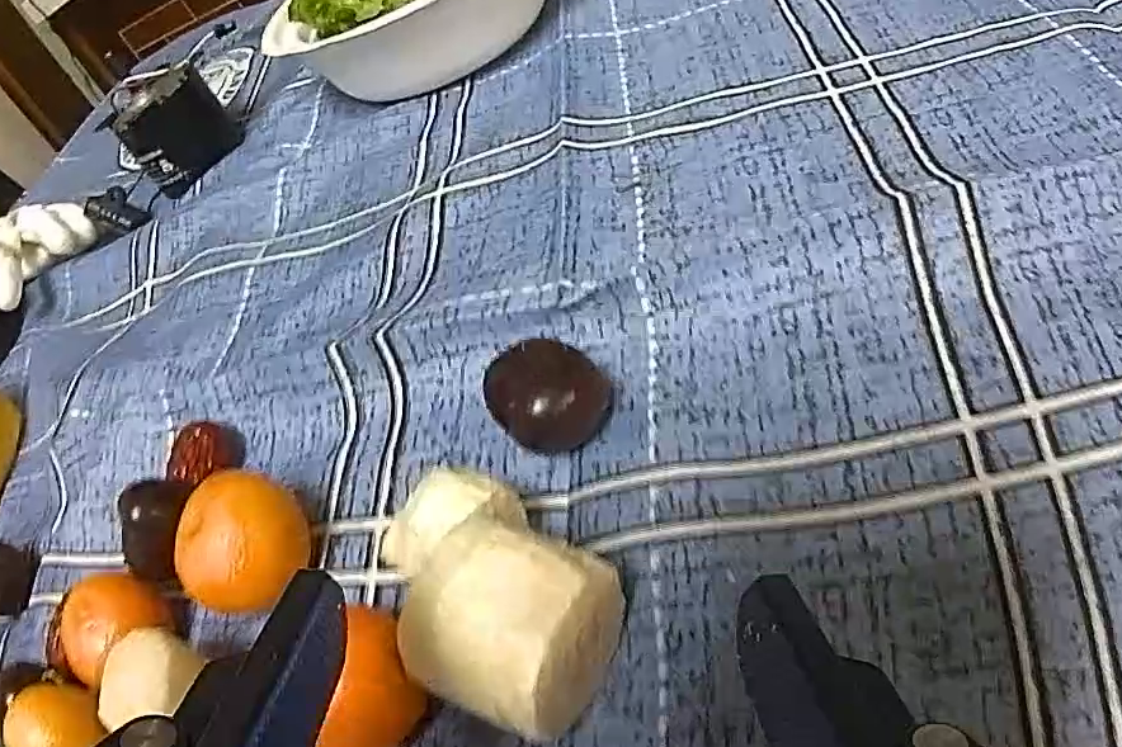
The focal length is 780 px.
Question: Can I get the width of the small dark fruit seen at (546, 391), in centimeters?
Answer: 2.8cm

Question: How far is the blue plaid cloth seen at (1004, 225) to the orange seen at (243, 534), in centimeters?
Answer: 19.9cm

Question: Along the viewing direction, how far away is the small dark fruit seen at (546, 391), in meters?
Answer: 0.174m

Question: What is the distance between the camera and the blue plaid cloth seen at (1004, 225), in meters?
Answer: 0.164m

